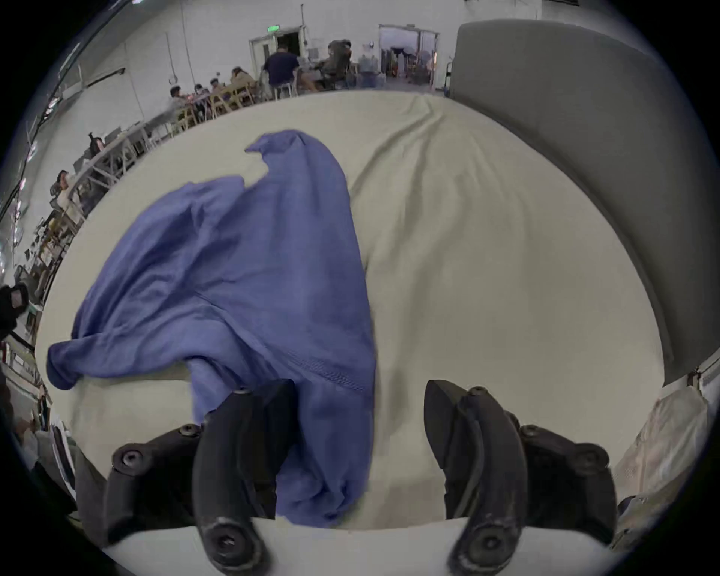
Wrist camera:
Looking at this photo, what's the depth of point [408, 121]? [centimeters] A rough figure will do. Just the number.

39

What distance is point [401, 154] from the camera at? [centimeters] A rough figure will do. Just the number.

28

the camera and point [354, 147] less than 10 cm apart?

no

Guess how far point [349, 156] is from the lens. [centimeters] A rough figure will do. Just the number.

27

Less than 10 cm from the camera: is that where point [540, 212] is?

no

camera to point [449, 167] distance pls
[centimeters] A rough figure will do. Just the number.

26

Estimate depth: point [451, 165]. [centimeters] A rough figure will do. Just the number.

26

